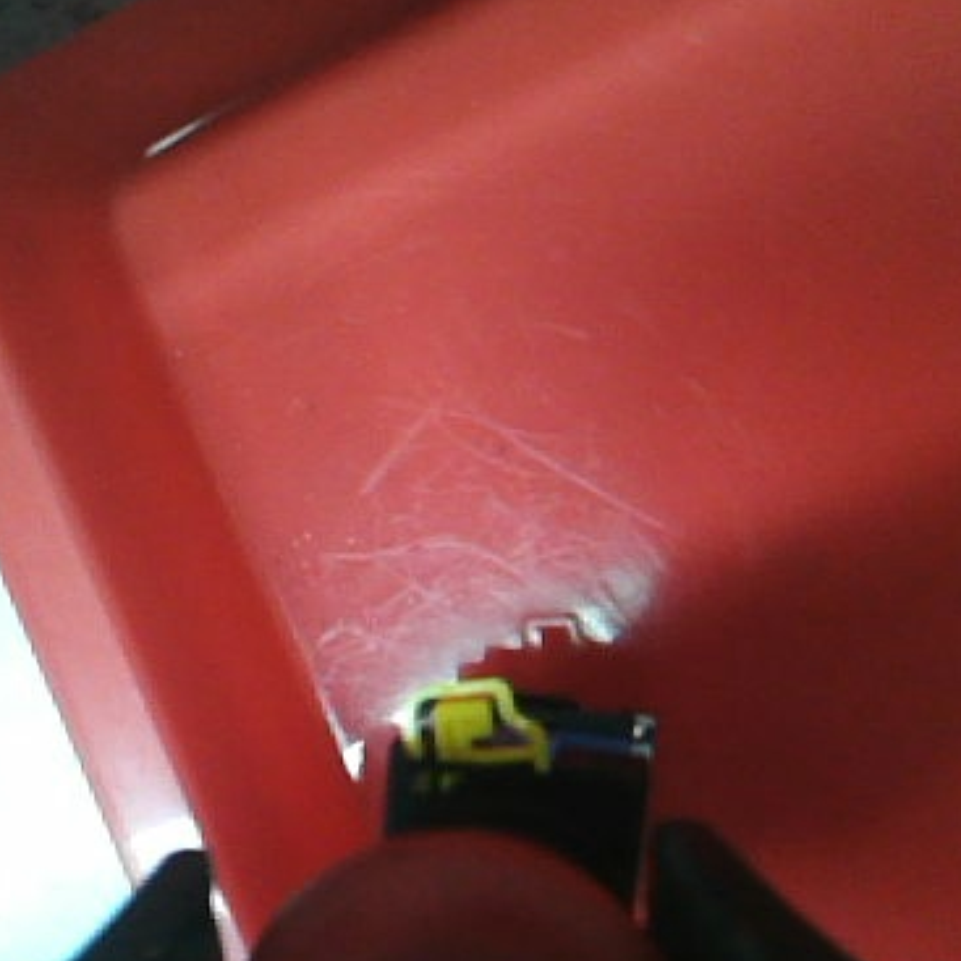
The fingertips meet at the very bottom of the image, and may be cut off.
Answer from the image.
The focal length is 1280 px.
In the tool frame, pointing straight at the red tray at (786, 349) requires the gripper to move up.
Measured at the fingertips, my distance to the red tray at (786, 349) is 96 mm.
